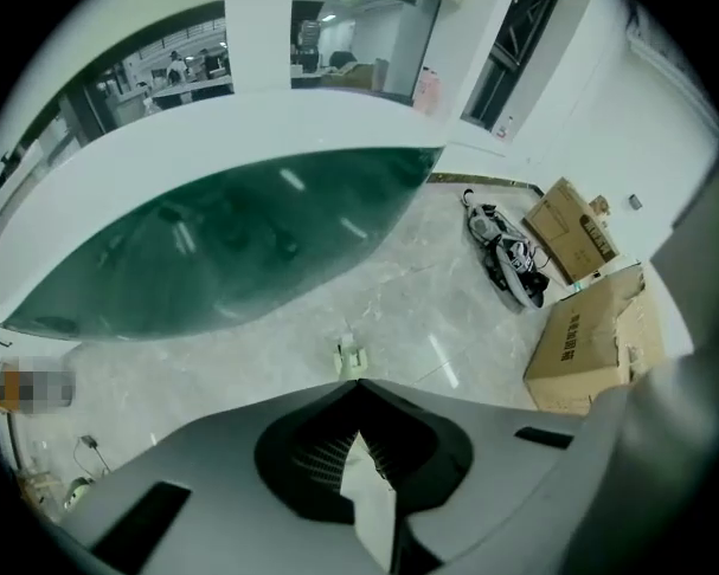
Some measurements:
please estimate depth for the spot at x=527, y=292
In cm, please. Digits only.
76.6

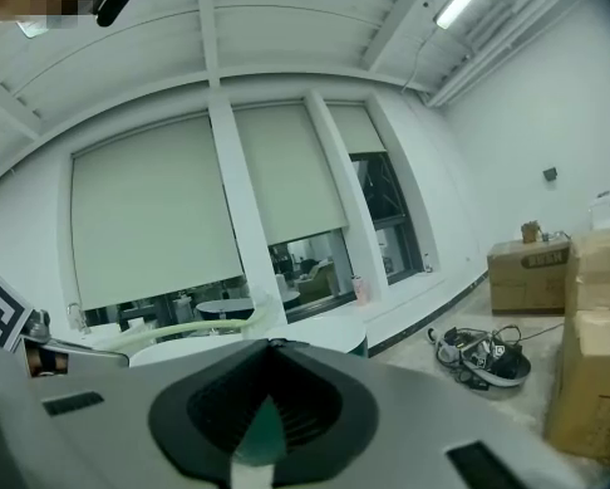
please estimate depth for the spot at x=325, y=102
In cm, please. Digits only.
189.5

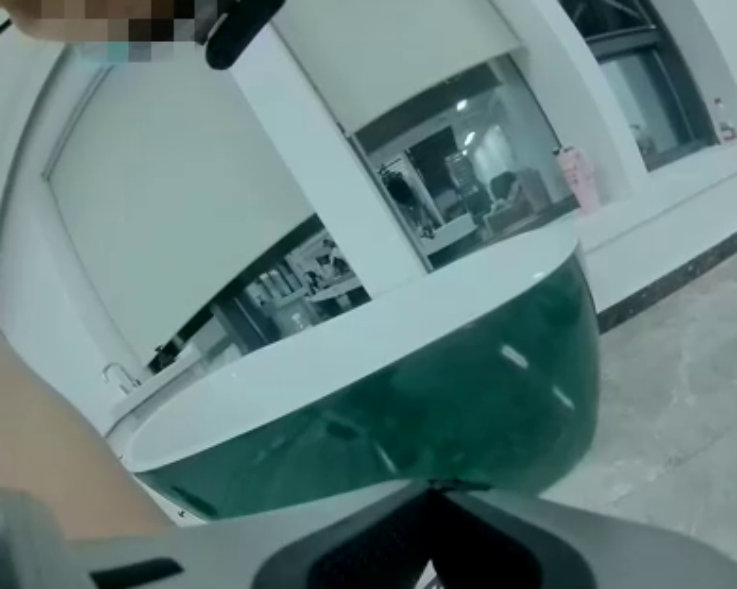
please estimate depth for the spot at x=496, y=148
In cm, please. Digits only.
115.5

